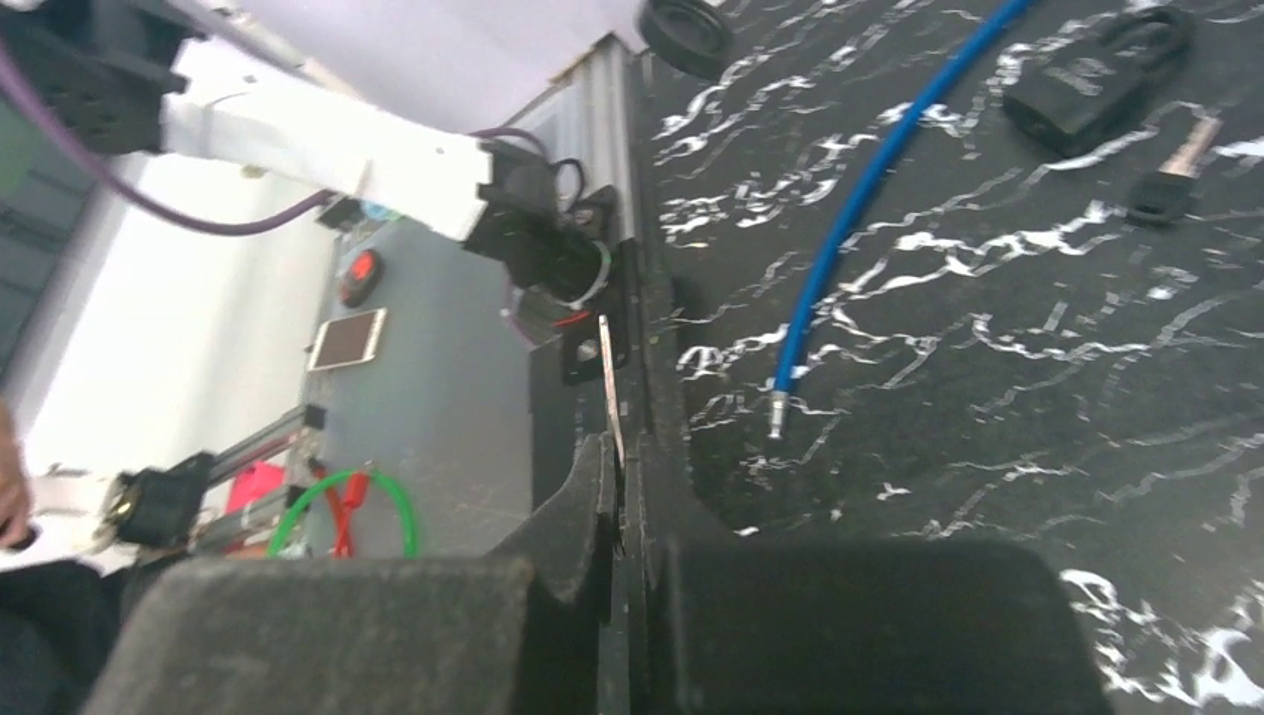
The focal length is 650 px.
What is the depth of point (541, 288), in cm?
54.2
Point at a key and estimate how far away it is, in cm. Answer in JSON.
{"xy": [1160, 197], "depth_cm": 32.8}
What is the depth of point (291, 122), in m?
0.407
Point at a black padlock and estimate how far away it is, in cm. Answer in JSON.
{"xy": [1072, 100], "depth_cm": 35.1}
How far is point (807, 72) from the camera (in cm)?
52.2
